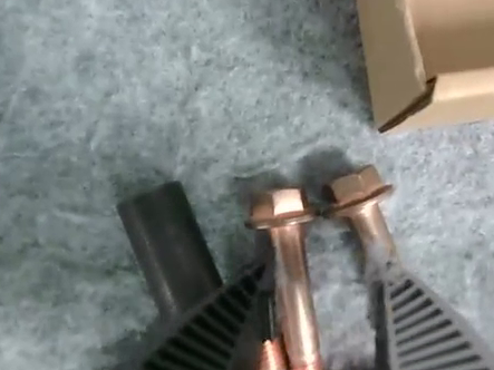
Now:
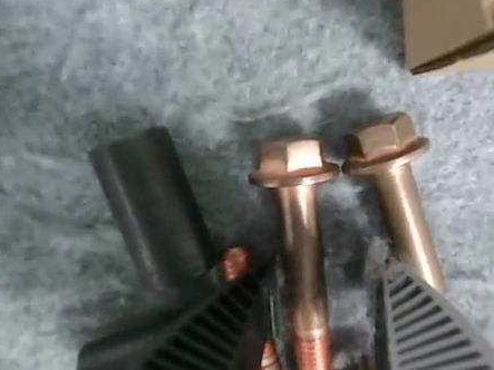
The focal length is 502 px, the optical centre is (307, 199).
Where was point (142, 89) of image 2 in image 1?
[156, 155]
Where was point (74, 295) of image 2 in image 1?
[95, 336]
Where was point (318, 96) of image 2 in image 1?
[303, 154]
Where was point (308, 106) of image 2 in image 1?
[295, 162]
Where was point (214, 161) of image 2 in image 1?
[218, 211]
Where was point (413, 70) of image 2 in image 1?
[380, 129]
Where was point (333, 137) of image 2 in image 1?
[317, 187]
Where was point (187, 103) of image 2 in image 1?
[194, 164]
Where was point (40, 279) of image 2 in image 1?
[66, 322]
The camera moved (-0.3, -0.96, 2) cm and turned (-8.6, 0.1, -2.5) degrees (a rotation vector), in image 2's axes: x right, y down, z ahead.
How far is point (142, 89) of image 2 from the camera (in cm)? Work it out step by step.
Match in image 1: (156, 155)
Lens distortion: small
With the camera's turn undone = (156, 155) rotated by (8.6, -0.1, 2.5) degrees = (155, 71)
Shift in y = 71 − 89 = -18 px
Pixels from centre = 71 − 199 = -128 px
Depth = (focal length × move down − pixels from centre × move ahead) ÷ shift = (502 × (-0.96) − (-128) × 2) ÷ (-18) = (-481.92 − (-256)) ÷ (-18) = -225.92 ÷ (-18) = 12.6 cm
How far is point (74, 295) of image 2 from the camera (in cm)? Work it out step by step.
Match in image 1: (95, 336)
Lens distortion: small
With the camera's turn undone = (95, 336) rotated by (8.6, -0.1, 2.5) degrees = (96, 249)
Shift in y = 249 − 295 = -46 px
Pixels from centre = 249 − 199 = 50 px
Depth = (focal length × move down − pixels from centre × move ahead) ÷ shift = (502 × (-0.96) − 50 × 2) ÷ (-46) = (-481.92 − 100) ÷ (-46) = -581.92 ÷ (-46) = 12.7 cm
